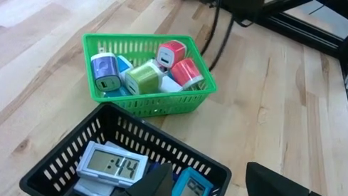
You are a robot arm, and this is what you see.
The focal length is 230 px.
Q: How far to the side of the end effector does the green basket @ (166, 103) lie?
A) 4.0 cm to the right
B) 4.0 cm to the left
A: B
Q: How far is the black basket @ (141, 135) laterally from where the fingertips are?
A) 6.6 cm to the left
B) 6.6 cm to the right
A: A
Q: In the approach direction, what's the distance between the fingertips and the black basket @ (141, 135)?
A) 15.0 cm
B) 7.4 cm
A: A
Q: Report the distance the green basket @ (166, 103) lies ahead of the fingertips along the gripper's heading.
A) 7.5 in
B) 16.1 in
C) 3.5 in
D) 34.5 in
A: A
